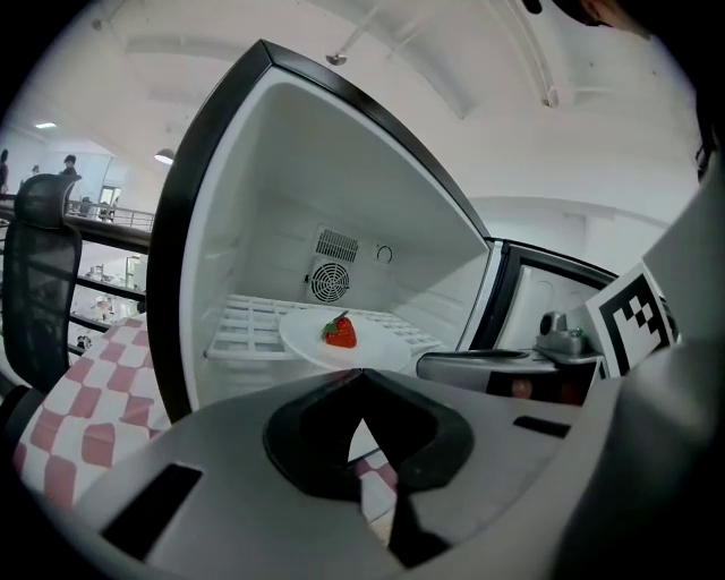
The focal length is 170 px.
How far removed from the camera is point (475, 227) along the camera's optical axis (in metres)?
0.21

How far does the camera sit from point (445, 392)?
0.225 feet

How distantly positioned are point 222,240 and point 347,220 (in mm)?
241

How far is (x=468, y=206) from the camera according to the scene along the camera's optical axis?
0.612 ft

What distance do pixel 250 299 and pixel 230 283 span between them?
0.142 ft

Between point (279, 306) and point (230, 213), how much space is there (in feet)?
0.55

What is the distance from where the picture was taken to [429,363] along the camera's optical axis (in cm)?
12.8

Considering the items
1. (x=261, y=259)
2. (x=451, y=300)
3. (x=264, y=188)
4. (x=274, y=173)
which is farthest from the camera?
(x=451, y=300)

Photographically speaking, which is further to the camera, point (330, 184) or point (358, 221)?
point (358, 221)

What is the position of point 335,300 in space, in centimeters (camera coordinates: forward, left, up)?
(34.9, 5.3, -2.9)

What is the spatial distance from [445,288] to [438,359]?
0.23 meters

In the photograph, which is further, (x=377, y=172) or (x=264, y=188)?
(x=264, y=188)

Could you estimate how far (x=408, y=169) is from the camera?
13.0cm

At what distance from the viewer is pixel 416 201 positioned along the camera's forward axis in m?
0.18

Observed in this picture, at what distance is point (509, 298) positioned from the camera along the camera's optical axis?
0.23 metres

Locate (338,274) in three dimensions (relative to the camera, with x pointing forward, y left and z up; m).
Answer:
(0.333, 0.046, 0.024)

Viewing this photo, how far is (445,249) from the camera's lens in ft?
1.03

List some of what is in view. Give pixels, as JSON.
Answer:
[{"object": "plate", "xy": [304, 335]}]
